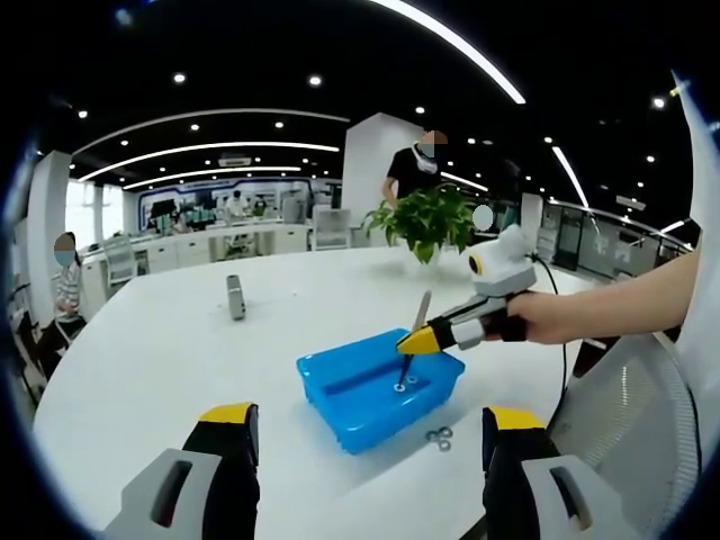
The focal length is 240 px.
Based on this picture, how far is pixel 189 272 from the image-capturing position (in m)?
0.72

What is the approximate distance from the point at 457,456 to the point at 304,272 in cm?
71.1

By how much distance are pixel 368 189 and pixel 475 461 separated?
3.16 meters

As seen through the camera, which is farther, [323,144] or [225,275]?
[323,144]

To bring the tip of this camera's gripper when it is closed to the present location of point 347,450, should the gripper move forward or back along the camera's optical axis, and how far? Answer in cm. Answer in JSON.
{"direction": "forward", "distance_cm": 7.8}

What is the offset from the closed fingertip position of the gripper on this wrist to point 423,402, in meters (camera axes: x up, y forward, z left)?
(-0.057, 0.112, -0.049)

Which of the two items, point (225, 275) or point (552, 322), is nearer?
point (552, 322)

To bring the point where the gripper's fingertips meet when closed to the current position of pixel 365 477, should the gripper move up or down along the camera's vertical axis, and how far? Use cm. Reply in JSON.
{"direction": "down", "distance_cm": 11.0}

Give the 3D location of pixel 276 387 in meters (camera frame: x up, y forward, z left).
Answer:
(-0.123, 0.272, 0.126)

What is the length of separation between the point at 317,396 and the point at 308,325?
0.25 m

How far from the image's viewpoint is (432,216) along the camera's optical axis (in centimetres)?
67.9

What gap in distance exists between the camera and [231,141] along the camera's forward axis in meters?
3.14

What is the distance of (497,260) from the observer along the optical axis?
23.4 centimetres

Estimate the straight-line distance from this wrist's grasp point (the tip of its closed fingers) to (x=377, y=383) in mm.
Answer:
190

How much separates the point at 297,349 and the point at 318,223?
8.107ft

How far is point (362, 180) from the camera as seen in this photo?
9.858 feet

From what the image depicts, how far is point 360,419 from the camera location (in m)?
0.24

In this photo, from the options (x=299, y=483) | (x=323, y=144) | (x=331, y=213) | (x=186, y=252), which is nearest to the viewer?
(x=299, y=483)

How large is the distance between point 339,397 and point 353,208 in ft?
10.78

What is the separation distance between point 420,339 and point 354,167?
3444 mm

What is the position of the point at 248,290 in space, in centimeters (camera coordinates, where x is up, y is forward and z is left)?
(0.5, 59.0, 34.5)

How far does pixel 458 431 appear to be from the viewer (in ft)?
0.73

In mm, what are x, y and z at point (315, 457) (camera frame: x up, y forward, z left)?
(-159, 185, 56)

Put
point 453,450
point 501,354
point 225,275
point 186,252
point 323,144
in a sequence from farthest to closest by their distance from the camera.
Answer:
point 323,144 → point 186,252 → point 225,275 → point 501,354 → point 453,450

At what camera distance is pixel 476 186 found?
4.14 metres

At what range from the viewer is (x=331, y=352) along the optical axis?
0.897ft
